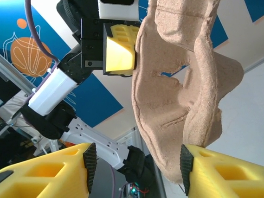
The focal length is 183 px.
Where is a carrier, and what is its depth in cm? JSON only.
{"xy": [183, 92], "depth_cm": 16.1}
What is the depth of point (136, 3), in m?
0.216
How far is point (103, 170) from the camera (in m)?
0.779
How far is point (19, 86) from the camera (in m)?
0.734
